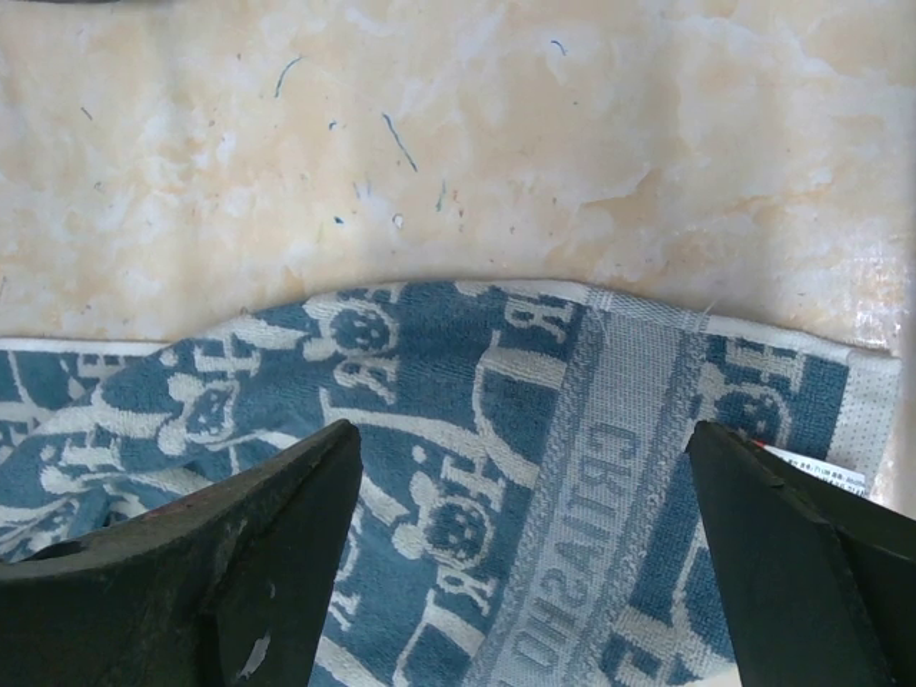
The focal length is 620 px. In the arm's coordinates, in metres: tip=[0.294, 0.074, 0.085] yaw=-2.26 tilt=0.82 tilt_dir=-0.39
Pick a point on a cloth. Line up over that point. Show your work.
Cloth: pixel (525, 390)
Going straight down, the gripper lands at: (591, 389)
Offset right in the picture ≈ -0.023 m
Offset up in the picture ≈ -0.001 m
Picture right, in the arm's axes = (cos(yaw), sin(yaw)) = (cos(-2.26), sin(-2.26)) = (-0.636, -0.772)
Picture up, in the arm's axes = (-sin(yaw), cos(yaw)) = (0.772, -0.636)
Move = offset right × picture right + offset up × picture up = -0.023 × (-0.636, -0.772) + (-0.001) × (0.772, -0.636) = (0.014, 0.018) m
Target = tip + move = (0.294, 0.074) + (0.014, 0.018) = (0.308, 0.092) m
Length of the move = √(0.014² + 0.018²) = 0.023 m
Already lined up (within 0.02 m)? 0.023 ≥ 0.02, so no
